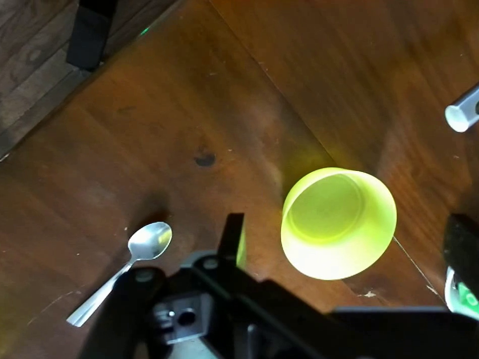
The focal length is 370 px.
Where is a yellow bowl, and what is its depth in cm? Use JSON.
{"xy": [340, 215], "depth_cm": 41.3}
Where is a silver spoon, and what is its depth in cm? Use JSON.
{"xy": [150, 240], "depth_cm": 38.0}
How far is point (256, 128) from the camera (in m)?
0.362
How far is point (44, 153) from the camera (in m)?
0.333
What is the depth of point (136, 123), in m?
0.339
